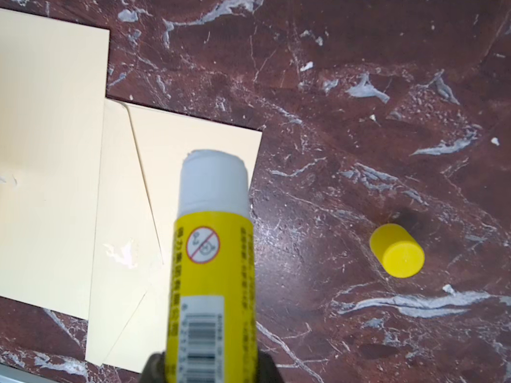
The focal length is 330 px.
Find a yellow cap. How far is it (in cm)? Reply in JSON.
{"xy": [396, 249], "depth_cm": 20.8}
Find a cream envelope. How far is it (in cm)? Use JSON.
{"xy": [36, 137], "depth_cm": 24.3}
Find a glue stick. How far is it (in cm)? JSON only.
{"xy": [214, 273], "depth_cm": 8.6}
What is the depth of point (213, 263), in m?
0.087
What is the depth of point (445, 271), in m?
0.233
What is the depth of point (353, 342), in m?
0.260
